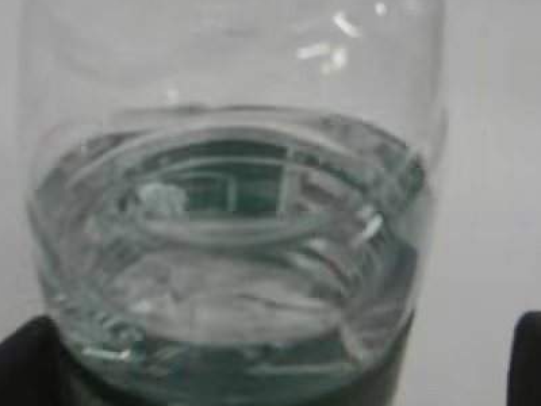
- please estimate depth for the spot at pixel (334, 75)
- 34.6 cm.
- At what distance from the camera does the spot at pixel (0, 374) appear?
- 9.7 cm.
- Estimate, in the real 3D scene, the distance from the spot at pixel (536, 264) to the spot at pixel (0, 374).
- 19.4 cm.
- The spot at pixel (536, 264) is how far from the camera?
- 23.8 cm.
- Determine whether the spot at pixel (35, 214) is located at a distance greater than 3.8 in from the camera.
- Yes.
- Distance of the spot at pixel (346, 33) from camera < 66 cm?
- Yes.
